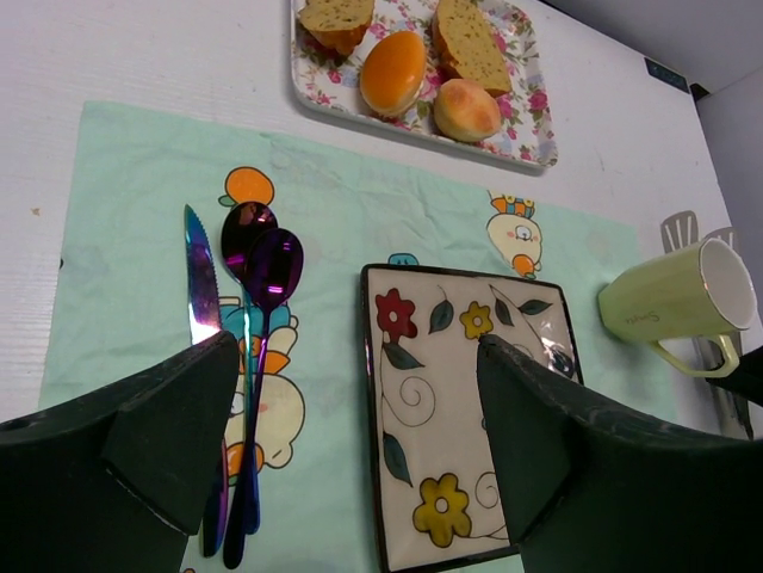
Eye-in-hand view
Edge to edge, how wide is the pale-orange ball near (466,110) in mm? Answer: 61
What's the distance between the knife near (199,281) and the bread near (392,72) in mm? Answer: 227
